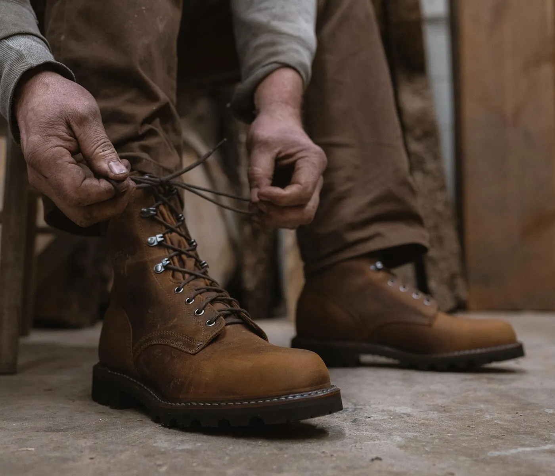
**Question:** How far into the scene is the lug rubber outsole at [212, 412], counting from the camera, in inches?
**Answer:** 34.0 in

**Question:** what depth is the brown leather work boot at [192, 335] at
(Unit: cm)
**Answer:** 92.7 cm

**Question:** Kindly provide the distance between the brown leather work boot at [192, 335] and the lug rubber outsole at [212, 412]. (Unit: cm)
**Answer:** 9.9 cm

